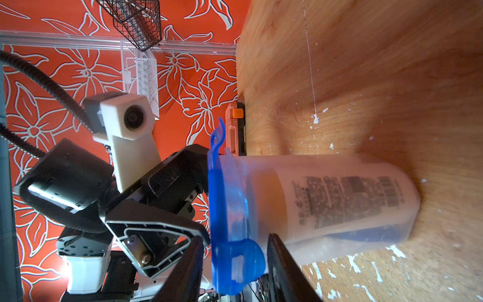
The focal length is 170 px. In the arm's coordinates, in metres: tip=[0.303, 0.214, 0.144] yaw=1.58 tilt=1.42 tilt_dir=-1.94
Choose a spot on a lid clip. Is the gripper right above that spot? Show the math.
Lid clip: pixel (235, 263)
Going straight down, the gripper lands at: (320, 235)
Error right in the picture ≈ 0.006 m (measured parallel to the ground, though from here the point appears left of the landing spot)
Error up in the picture ≈ -0.006 m
Picture right, in the arm's axes = (cos(yaw), sin(yaw)) = (cos(1.58), sin(1.58)) = (-0.009, 1.000)
Picture up, in the arm's axes = (-sin(yaw), cos(yaw)) = (-1.000, -0.009)
Move = error right × picture right + error up × picture up = 0.006 × (-0.009, 1.000) + (-0.006) × (-1.000, -0.009) = (0.006, 0.006) m
Target = tip + move = (0.303, 0.214) + (0.006, 0.006) = (0.309, 0.220) m
Distance to move = √(0.006² + 0.006²) = 0.008 m
Lined up (within 0.02 m)? 0.008 < 0.02, so yes
